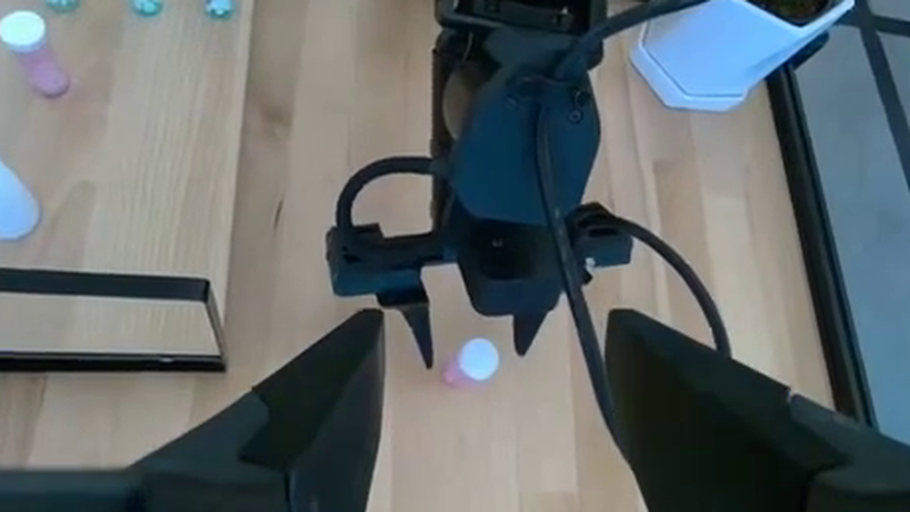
Looking at the wrist camera feed, what's the up/down separation between the small pink medicine bottle at column 22, row 30 and the gripper's pointing line?

up: 1.4 inches

Measured only along the gripper's pointing direction, how far away from the fingertips is the small pink medicine bottle at column 22, row 30?

about 12.6 inches

Can you confirm the small pink medicine bottle at column 22, row 30 lies to the right of the end effector? Reply YES or NO.

NO

